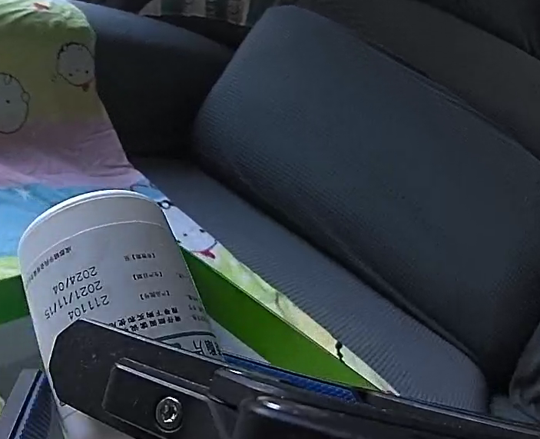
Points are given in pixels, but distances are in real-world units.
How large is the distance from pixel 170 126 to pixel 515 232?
600 mm

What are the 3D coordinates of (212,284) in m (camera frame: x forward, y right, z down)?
(0.342, -0.042, 0.048)

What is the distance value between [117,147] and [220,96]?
0.256m

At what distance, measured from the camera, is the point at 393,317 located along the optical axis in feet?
2.099

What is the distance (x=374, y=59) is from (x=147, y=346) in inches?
31.38

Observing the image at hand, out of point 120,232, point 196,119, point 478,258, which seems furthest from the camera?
point 196,119

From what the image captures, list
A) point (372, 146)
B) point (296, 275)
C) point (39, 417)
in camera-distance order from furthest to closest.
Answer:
point (372, 146) → point (296, 275) → point (39, 417)

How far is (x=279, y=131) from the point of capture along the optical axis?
767 mm

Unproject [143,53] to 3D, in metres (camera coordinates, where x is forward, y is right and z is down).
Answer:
(0.733, -0.197, -0.278)

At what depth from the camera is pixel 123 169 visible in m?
0.611

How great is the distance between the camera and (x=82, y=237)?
11.1cm

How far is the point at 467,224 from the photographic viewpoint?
69.2cm

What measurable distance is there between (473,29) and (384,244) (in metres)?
0.508

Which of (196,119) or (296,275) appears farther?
(196,119)

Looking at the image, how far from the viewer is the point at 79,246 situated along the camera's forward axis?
110 millimetres

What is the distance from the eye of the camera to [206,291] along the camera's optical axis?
0.345 m

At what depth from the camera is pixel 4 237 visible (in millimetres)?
371

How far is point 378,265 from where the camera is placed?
2.319ft

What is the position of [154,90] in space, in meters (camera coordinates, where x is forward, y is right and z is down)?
(0.754, -0.184, -0.217)

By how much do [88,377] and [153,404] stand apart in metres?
0.020

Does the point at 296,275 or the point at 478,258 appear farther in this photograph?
the point at 478,258

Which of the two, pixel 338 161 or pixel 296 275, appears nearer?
pixel 296 275
